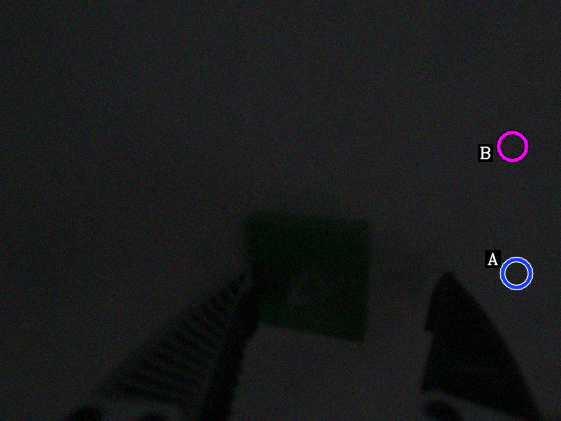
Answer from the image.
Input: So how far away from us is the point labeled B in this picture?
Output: 11 centimeters.
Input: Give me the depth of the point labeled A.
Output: 12 centimeters.
